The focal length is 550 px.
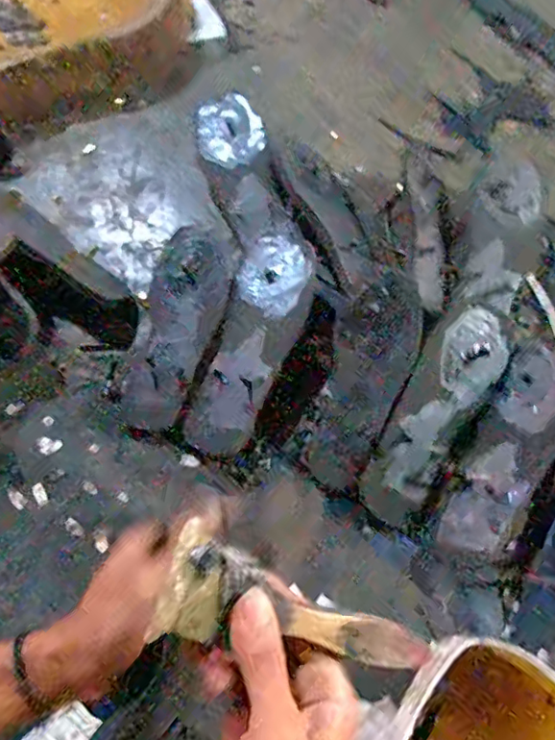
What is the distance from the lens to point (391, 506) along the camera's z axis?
56.3 cm

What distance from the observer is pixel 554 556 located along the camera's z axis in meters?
0.529

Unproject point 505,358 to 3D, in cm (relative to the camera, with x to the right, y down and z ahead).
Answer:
(25.0, -1.2, 60.5)

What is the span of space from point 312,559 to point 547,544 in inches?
8.98

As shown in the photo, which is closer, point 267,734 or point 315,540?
point 267,734

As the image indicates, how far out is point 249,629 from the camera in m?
0.263

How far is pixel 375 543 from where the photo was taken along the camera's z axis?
557mm

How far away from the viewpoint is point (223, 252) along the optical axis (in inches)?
24.99

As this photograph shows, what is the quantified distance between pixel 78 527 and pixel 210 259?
12.55 inches

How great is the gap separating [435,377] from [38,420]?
16.72 inches

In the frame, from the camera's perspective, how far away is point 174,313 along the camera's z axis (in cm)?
62.1

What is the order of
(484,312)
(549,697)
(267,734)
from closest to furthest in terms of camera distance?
(267,734), (549,697), (484,312)

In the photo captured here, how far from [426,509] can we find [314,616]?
31.4cm

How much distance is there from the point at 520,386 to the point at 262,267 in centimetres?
31.0

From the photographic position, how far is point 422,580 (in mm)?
545

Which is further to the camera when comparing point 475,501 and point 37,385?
point 37,385

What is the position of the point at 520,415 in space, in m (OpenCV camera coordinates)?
(0.254, 0.048, 0.577)

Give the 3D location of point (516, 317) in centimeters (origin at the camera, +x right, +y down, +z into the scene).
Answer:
(27.4, -6.0, 63.4)

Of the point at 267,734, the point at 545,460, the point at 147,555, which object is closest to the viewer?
the point at 267,734

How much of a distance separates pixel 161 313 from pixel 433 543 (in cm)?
37.8

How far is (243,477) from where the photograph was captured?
581mm

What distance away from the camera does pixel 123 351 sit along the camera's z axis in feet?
2.119
